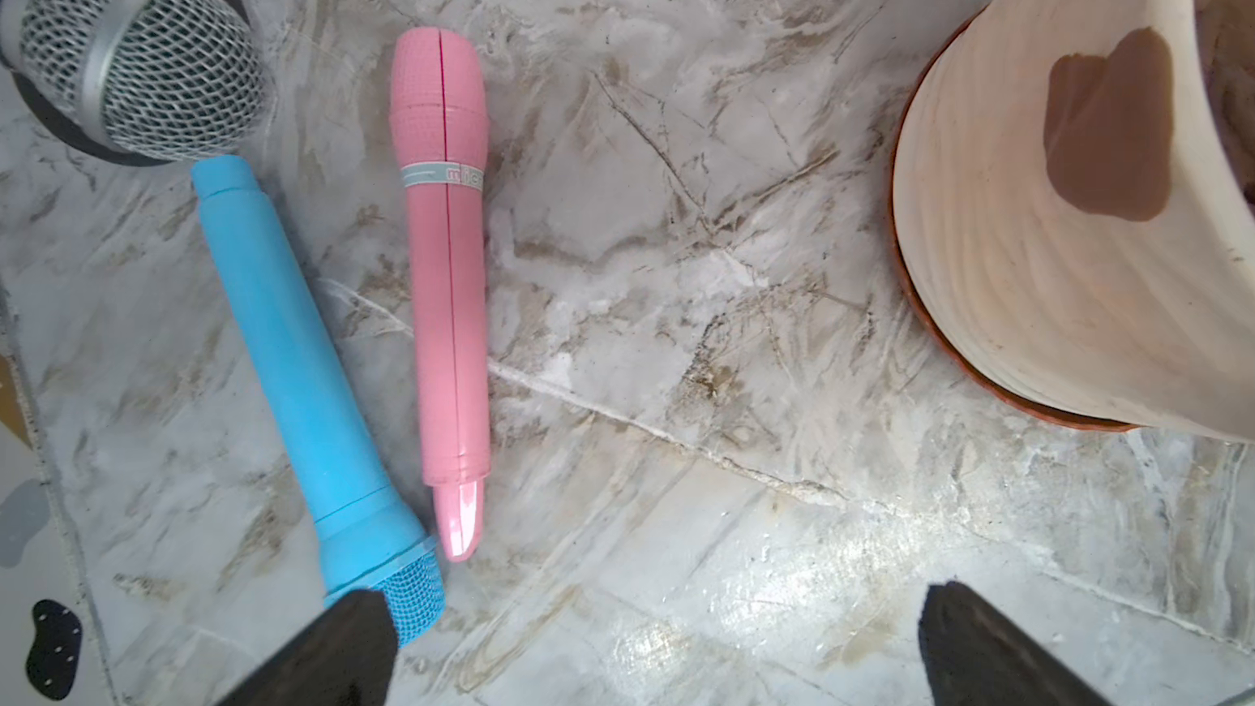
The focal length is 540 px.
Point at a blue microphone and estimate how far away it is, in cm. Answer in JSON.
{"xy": [374, 544], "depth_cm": 24.4}
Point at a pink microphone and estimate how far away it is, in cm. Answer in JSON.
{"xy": [439, 121], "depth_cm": 25.1}
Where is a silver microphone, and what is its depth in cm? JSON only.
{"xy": [99, 19], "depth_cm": 13.3}
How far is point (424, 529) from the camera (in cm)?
26.1
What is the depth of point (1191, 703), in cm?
28.7
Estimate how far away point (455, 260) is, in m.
0.26
